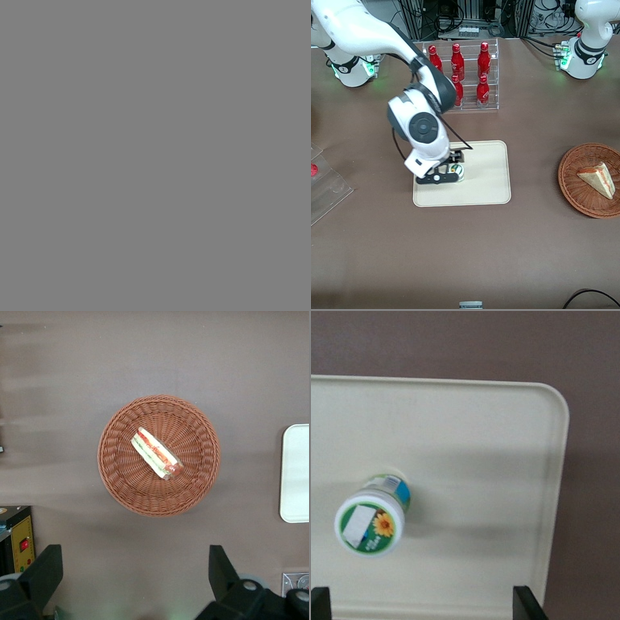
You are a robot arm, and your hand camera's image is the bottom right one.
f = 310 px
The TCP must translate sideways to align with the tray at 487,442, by 54 mm right.
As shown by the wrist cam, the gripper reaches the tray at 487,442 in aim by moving up.
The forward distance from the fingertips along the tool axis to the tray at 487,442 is 168 mm.
